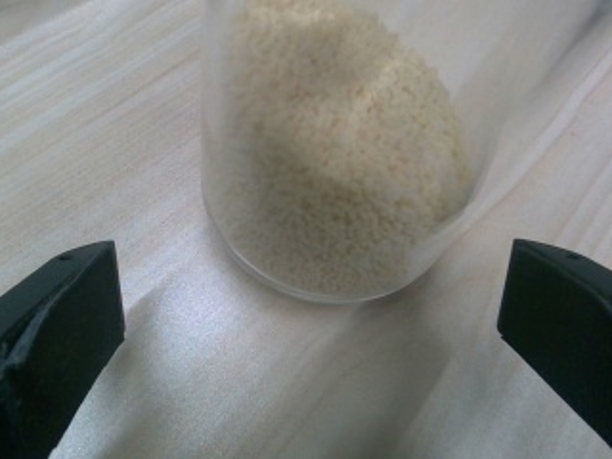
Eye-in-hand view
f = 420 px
For this image, determine the depth of the surface at (64, 196).
Answer:
roughly 76 millimeters
For this image, determine the depth of the surface at (169, 140).
Answer:
roughly 85 millimeters
For this image, determine the depth of the surface at (477, 431).
Answer:
roughly 72 millimeters
For this image, determine the depth of the surface at (494, 251).
Answer:
roughly 88 millimeters
For this image, determine the depth of the surface at (272, 442).
Answer:
roughly 66 millimeters
For this image, determine the depth of the surface at (178, 226).
Answer:
roughly 78 millimeters
Checking: how far is the surface at (230, 324) from my camera right now?
Answer:
roughly 73 millimeters
Measure the surface at (178, 226) to the surface at (494, 251), straight line.
Answer:
roughly 64 millimeters
